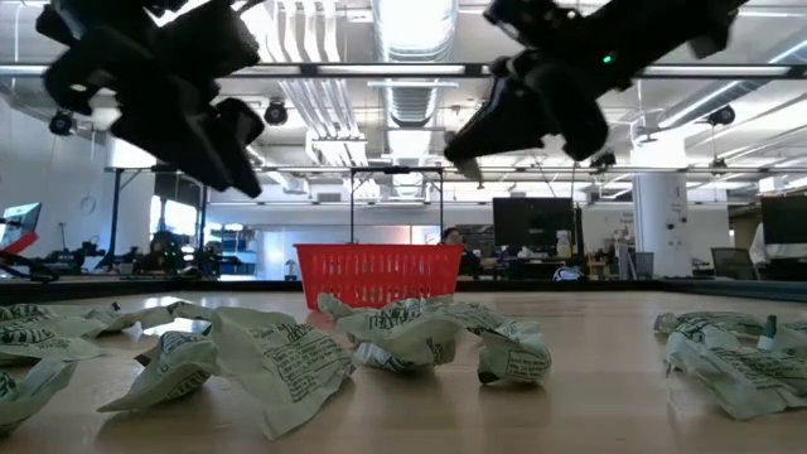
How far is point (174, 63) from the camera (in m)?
0.302
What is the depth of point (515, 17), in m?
0.290
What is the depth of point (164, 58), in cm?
29.8
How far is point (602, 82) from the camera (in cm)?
30.4
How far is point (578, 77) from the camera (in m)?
0.240
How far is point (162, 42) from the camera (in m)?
0.299
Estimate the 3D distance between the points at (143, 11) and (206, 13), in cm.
7.0
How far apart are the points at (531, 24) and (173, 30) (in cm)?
25.8
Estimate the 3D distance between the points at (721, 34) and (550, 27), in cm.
12.1
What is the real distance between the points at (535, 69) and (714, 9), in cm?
14.1
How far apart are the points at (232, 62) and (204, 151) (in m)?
0.095
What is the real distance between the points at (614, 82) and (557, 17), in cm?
7.0
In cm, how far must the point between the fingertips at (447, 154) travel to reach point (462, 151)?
1.5
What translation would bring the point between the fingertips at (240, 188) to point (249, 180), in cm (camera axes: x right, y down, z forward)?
-0.1, -0.8, 2.1
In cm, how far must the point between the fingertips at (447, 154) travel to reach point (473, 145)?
2.6
